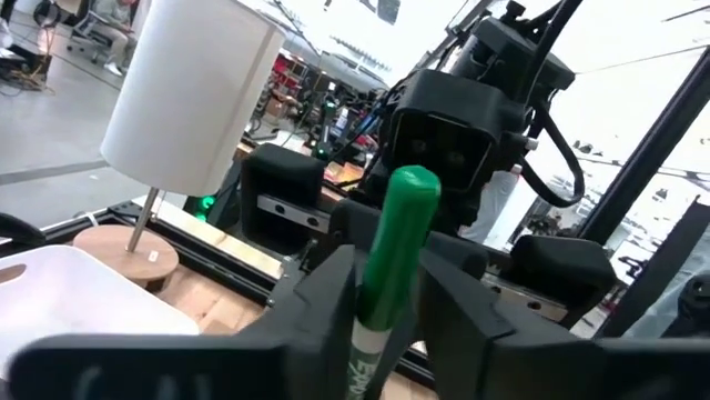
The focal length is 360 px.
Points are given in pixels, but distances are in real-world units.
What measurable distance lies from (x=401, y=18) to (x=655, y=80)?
2.91m

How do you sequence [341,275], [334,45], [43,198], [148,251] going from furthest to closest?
[334,45] → [43,198] → [148,251] → [341,275]

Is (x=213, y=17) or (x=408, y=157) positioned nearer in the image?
(x=408, y=157)

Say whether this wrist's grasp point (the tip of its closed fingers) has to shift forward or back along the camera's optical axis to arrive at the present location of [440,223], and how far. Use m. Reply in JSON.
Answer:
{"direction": "forward", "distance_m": 0.084}

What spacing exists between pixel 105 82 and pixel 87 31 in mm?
771

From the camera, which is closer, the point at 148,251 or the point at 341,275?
the point at 341,275

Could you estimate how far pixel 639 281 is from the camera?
7.601ft

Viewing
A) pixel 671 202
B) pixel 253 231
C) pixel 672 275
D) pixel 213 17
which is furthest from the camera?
pixel 671 202

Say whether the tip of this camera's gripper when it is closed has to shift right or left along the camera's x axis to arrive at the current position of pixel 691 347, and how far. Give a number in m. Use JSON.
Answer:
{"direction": "right", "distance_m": 0.023}

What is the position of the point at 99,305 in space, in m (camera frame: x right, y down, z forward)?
(-0.301, 0.118, 0.413)

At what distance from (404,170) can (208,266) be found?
0.64m

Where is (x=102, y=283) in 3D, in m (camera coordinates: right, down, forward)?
(-0.295, 0.093, 0.411)

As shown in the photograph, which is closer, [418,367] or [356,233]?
[356,233]

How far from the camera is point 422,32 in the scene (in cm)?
464.6

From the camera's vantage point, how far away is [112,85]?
4.38 m

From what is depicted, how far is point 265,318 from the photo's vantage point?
62 mm

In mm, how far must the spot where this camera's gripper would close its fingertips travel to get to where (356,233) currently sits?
65

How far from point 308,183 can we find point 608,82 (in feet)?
15.56

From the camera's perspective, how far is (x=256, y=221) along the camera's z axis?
214mm

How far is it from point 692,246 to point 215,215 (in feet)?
9.11

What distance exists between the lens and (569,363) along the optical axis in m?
0.04

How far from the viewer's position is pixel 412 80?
17.7 centimetres

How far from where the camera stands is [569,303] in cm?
17.4

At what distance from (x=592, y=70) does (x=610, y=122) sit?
0.63 m

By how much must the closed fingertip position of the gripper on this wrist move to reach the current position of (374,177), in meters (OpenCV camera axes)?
(-0.001, -0.033, 0.088)

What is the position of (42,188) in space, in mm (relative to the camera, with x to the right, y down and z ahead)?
(-1825, -87, 2057)

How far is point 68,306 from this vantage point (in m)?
0.42
